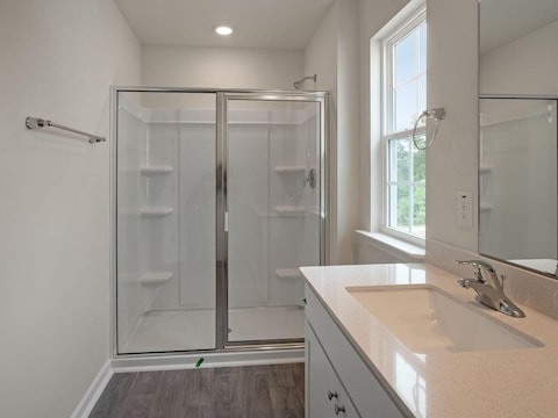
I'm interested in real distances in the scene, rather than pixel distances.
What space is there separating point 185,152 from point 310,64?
1463 millimetres

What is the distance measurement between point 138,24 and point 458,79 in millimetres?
2487

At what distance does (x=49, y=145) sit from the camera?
1387mm

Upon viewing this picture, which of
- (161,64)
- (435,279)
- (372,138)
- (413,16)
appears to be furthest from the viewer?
(161,64)

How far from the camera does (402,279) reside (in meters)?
1.26

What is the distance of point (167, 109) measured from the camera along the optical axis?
257 centimetres

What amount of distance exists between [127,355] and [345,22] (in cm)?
275

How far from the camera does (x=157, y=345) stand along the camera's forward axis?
7.73ft

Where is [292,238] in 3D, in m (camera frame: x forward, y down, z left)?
(2.71, 0.24, -0.10)

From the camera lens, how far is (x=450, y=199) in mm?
1417

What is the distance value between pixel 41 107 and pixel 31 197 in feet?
1.24

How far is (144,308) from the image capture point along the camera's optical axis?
8.45 ft

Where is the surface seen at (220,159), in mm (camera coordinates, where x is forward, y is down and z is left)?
(2411, -359, 431)

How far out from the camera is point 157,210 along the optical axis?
100 inches

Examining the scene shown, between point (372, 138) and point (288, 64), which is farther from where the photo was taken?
point (288, 64)

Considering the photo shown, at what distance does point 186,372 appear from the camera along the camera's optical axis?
2228 millimetres

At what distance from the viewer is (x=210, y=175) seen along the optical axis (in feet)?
8.06

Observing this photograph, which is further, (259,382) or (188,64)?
(188,64)

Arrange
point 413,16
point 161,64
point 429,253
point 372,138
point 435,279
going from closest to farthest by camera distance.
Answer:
point 435,279
point 429,253
point 413,16
point 372,138
point 161,64

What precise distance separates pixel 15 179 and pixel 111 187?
3.45 feet

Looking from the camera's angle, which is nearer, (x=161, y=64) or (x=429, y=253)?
(x=429, y=253)

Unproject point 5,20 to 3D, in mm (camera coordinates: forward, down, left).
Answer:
(1097, -652, 945)

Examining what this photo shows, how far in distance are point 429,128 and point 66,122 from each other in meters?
1.71
